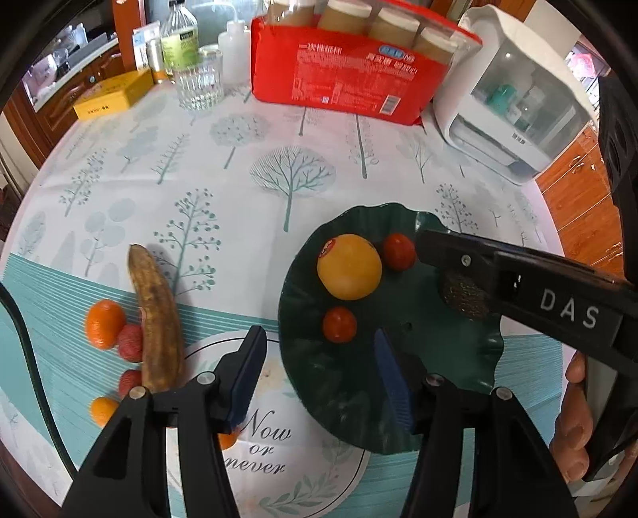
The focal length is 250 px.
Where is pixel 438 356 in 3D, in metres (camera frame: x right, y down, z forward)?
(0.121, 0.086, 0.212)

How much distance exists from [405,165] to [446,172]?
0.258ft

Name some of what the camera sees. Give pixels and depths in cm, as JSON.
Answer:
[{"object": "green plate", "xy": [469, 358], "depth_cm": 21.0}]

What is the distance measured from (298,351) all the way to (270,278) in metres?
0.07

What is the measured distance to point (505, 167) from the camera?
0.36 m

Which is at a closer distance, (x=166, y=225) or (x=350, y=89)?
(x=166, y=225)

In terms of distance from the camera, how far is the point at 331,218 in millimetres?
256

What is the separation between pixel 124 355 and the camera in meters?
0.15

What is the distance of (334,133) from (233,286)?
25.3cm

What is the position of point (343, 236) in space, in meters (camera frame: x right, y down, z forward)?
(0.021, -0.027, 0.196)

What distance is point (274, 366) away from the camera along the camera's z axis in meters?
0.20

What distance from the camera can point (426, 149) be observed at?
0.34 m

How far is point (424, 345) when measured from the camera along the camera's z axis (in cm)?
21.5

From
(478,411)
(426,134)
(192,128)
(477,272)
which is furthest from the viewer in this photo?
(426,134)

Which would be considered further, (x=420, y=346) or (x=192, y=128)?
(x=192, y=128)

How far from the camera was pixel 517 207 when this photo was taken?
13.62 inches

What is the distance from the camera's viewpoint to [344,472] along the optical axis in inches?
6.57

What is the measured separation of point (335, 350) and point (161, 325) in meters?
0.14
